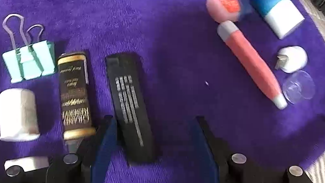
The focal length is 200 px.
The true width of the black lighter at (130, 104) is 0.021 meters.
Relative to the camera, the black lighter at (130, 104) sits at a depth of 0.128 meters.
